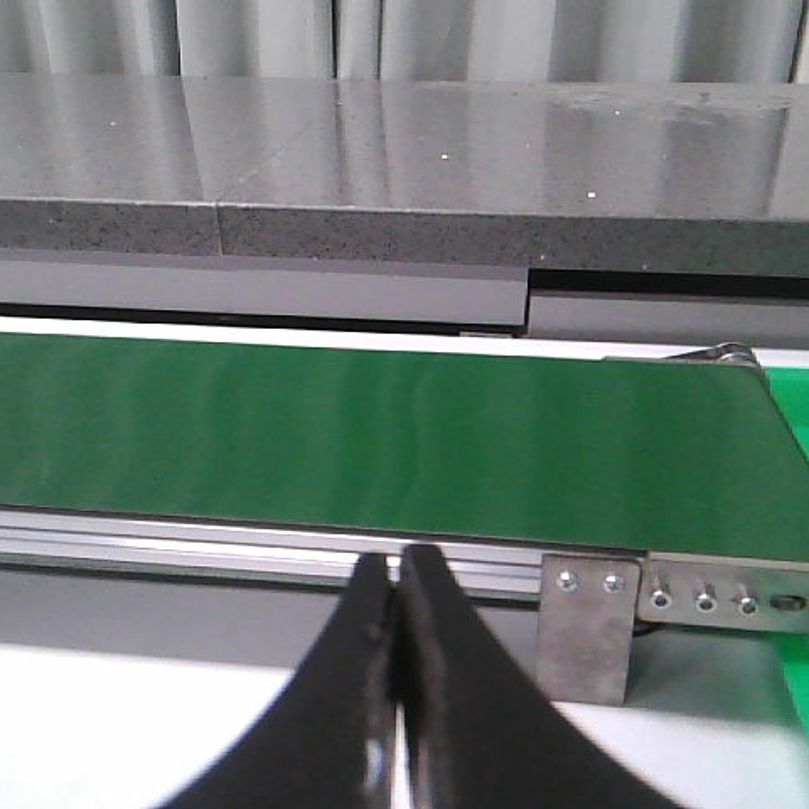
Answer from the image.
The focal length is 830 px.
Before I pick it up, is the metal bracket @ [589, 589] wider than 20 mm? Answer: yes
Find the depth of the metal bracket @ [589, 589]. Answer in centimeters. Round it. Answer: 30 cm
